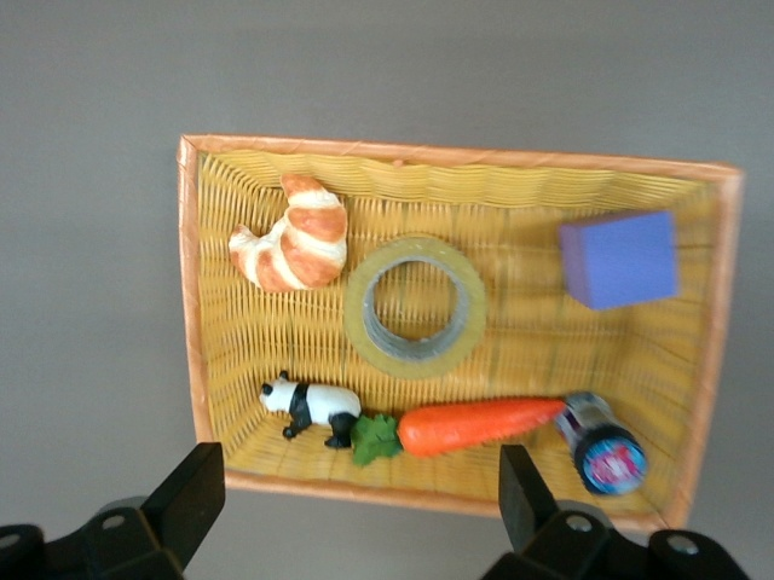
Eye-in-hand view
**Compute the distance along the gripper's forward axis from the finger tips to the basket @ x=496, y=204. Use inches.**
9.1 inches

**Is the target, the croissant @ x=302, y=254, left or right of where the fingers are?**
Left

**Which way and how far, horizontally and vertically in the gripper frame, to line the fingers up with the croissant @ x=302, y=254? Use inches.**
2.3 inches left / 3.0 inches up

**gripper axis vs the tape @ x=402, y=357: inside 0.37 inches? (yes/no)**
No

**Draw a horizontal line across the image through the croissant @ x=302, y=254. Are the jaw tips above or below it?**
Below

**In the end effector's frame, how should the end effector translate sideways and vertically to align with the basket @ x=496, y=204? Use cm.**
9.6 centimetres right / 11.7 centimetres up

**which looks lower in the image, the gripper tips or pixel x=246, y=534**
Pixel x=246, y=534

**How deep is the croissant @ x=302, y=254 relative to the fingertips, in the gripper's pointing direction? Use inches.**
7.9 inches

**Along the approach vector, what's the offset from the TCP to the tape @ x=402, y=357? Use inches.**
8.3 inches

